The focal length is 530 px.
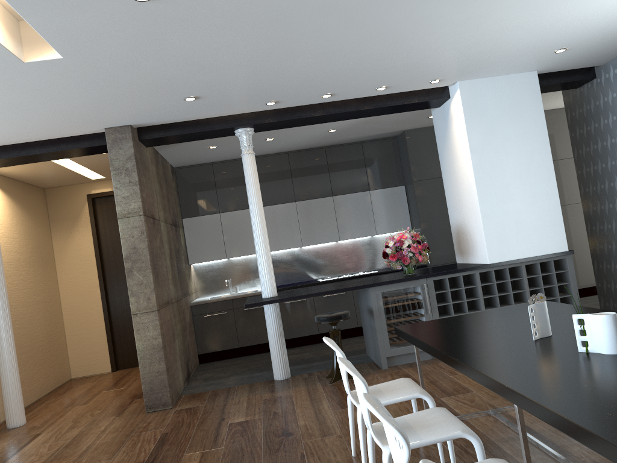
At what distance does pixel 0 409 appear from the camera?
6100 millimetres

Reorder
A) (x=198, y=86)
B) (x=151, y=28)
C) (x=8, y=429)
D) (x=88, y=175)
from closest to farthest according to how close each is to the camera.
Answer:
(x=151, y=28)
(x=198, y=86)
(x=8, y=429)
(x=88, y=175)

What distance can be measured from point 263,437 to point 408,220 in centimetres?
512

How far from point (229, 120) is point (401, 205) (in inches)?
141

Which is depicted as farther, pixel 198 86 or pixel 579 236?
pixel 579 236

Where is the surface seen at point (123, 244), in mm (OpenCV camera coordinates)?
(-1931, 135, 5568)

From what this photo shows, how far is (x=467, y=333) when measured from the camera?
3325 millimetres

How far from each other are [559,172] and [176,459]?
23.3 ft

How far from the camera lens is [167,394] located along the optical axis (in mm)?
5531

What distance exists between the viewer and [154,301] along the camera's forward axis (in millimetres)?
5564

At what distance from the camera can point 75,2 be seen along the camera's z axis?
9.99ft

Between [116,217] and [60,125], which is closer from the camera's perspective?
[60,125]

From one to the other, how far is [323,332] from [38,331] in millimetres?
3999

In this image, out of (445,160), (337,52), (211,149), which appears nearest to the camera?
(337,52)

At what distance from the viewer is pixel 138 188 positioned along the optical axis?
5609 mm

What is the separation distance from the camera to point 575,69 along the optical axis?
20.9 feet

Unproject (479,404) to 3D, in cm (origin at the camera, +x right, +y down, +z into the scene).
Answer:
(133, 135, 418)

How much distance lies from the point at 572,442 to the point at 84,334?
7.20m

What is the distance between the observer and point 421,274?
600 centimetres

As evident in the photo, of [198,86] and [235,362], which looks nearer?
[198,86]

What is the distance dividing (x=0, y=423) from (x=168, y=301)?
232 centimetres

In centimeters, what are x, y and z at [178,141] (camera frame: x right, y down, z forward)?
(-153, -105, 625)

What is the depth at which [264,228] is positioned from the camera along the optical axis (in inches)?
241
